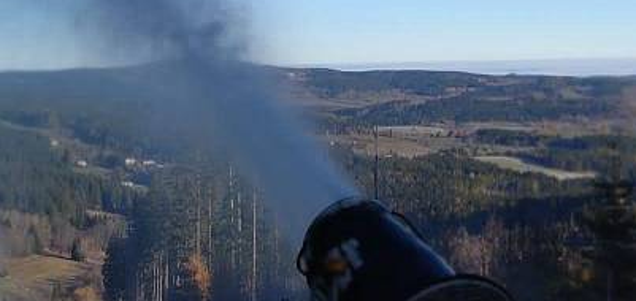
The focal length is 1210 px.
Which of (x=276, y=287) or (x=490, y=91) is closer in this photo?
(x=490, y=91)

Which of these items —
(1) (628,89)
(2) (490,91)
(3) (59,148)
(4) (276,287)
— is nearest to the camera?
(1) (628,89)

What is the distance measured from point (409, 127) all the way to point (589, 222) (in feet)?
21.4

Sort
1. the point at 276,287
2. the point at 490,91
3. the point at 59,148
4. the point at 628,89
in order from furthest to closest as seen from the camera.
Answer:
the point at 59,148
the point at 276,287
the point at 490,91
the point at 628,89

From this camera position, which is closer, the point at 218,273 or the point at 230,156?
the point at 230,156

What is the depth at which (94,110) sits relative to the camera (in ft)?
97.9

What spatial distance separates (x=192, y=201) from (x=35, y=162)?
4858 millimetres

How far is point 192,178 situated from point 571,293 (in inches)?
583

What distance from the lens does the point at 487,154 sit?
1905 centimetres

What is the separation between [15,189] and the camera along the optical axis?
114 ft

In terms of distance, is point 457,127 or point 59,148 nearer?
point 457,127

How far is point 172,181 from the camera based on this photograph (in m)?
31.9

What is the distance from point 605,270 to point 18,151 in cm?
2063

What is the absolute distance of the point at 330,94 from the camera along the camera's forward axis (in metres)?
25.9

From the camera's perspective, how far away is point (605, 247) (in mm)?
16511

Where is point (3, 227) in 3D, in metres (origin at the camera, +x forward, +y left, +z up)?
(35.19, 9.23, -2.27)

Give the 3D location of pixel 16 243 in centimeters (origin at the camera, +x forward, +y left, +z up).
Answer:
(3522, 886, -273)

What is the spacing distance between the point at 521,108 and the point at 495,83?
2.53 m

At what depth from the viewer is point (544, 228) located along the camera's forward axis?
59.6 ft

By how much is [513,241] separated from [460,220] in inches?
47.8

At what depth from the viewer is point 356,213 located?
372 inches

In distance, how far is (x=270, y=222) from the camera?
23018 mm

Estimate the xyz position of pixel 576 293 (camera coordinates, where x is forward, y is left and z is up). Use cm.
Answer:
(1736, -364, -202)
